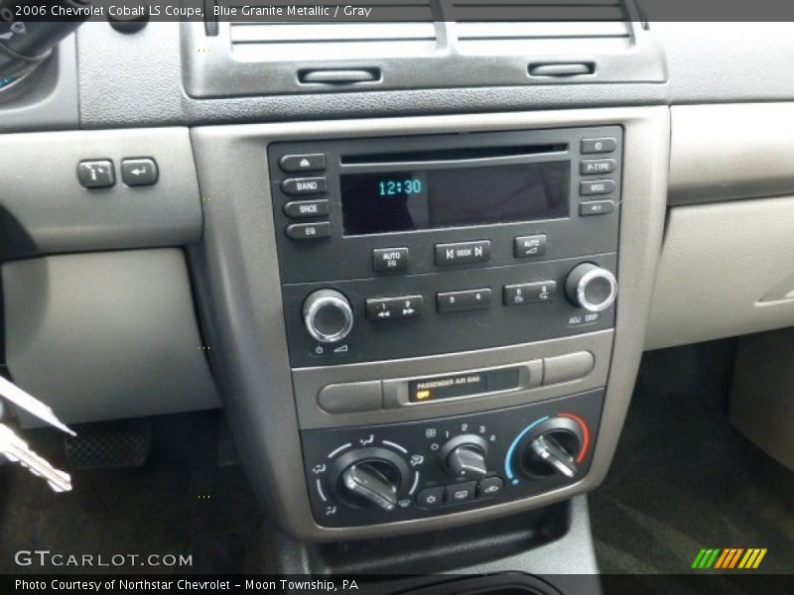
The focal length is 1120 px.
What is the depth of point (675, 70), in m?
0.71
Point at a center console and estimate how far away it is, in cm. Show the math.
Pixel: (430, 306)
Opposite edges: (227, 406), (664, 199)
Span in the image = sqrt((664 - 227)^2 + (406 - 199)^2) = 484 px
Physical span ≈ 29.7 cm
Distance from the camera = focal length * physical span / span in the image = 1120 * 29.7 / 484 = 68.7 cm
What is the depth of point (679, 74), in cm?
71.3
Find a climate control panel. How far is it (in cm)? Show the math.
Pixel: (448, 461)
Opposite edges: (308, 485), (594, 434)
Span in the image = sqrt((594 - 308)^2 + (485 - 434)^2) = 291 px
Physical span ≈ 18.9 cm
Distance from the camera = focal length * physical span / span in the image = 1120 * 18.9 / 291 = 72.7 cm
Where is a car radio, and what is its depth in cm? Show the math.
Pixel: (444, 242)
Opposite edges: (280, 260), (616, 221)
Span in the image = sqrt((616 - 280)^2 + (260 - 221)^2) = 338 px
Physical span ≈ 20.3 cm
Distance from the camera = focal length * physical span / span in the image = 1120 * 20.3 / 338 = 67.3 cm
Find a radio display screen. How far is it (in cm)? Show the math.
Pixel: (454, 196)
Opposite edges: (342, 206), (569, 188)
Span in the image = sqrt((569 - 342)^2 + (206 - 188)^2) = 228 px
Physical span ≈ 13.5 cm
Distance from the camera = focal length * physical span / span in the image = 1120 * 13.5 / 228 = 66.3 cm
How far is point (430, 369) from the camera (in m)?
0.70
